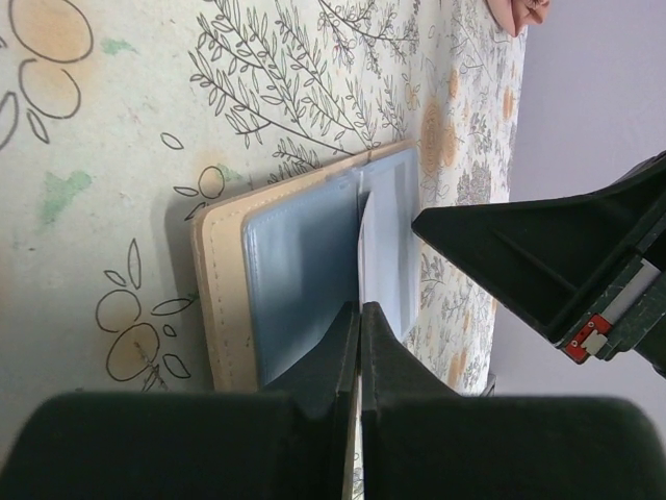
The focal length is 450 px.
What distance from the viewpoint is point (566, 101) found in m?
0.59

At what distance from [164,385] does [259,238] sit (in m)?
0.04

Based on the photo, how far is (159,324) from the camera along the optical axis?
101 mm

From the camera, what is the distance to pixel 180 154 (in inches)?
3.99

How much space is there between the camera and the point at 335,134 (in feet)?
0.53

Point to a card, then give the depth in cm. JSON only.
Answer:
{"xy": [362, 250], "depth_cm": 17.4}

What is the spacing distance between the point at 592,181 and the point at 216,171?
606mm

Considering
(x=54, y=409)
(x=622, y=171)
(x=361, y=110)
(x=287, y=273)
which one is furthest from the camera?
(x=622, y=171)

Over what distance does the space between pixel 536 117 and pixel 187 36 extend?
0.62 meters

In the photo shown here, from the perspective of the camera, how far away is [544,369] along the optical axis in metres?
0.61

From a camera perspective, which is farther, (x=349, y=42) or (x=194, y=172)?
(x=349, y=42)

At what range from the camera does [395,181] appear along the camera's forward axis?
0.664 feet

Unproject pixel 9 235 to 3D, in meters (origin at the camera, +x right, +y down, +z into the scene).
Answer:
(-0.051, -0.002, 0.074)

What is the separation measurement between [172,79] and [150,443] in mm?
85

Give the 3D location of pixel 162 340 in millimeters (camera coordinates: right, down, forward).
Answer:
(-38, 20, 102)

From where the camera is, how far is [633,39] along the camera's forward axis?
1.829ft

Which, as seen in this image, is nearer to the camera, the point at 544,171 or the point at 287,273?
the point at 287,273

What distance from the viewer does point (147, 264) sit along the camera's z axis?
97mm
